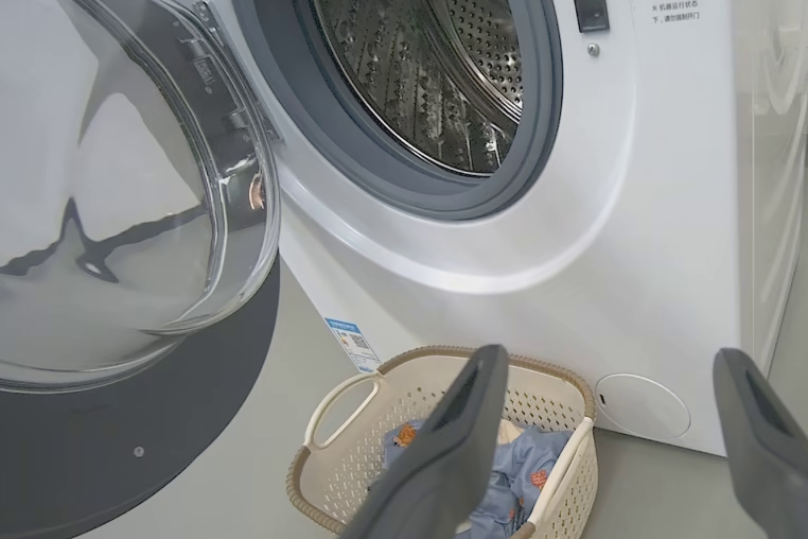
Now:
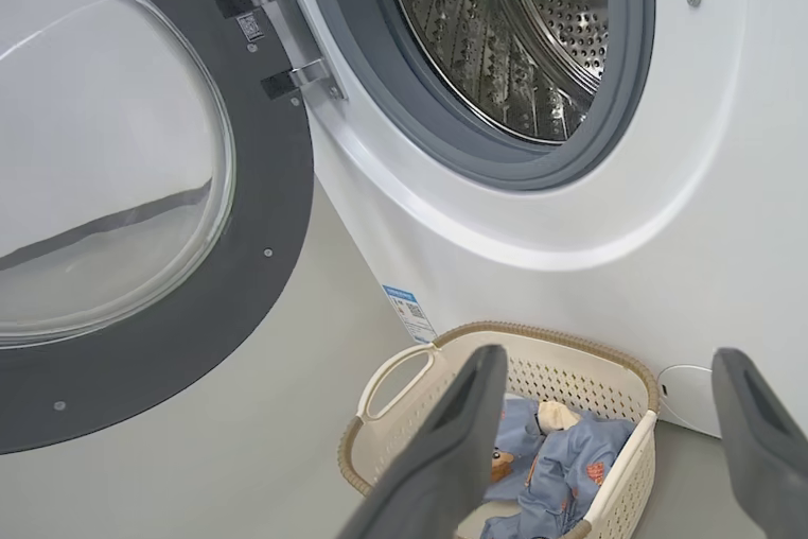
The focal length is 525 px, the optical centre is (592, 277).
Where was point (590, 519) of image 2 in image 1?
[533, 520]
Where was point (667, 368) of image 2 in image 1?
[602, 378]
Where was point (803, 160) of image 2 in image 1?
[696, 184]
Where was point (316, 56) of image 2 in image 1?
[253, 100]
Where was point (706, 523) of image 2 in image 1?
[646, 522]
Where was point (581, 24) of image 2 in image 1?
[509, 63]
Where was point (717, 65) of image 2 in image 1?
[619, 104]
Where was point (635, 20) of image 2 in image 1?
[546, 67]
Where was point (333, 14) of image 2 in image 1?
[267, 61]
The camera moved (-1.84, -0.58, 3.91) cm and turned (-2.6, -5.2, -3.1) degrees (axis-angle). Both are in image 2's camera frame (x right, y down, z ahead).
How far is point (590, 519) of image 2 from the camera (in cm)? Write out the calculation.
Match in image 1: (533, 520)
Lens distortion: small
Corrected for the turn = (533, 520) rotated by (2.6, 5.2, 3.1) degrees = (570, 488)
Parallax in y = 488 - 519 = -31 px
Pixels from centre = 488 - 277 = 211 px
Depth = (focal length * move down - pixels from centre * move ahead) / parallax = (525 * (-0.58) - 211 * 3.91) / (-31) = (-304.5 - 825.01) / (-31) = -1129.51 / (-31) = 36.4 cm
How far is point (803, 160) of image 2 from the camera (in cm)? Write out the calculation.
Match in image 1: (696, 184)
Lens distortion: small
Corrected for the turn = (696, 184) rotated by (2.6, 5.2, 3.1) degrees = (753, 164)
Parallax in x = 753 - 803 = -50 px
Pixels from centre = 753 - 592 = 161 px
Depth = (focal length * move right - pixels from centre * move ahead) / parallax = (525 * (-1.84) - 161 * 3.91) / (-50) = (-966 - 629.51) / (-50) = -1595.51 / (-50) = 31.9 cm
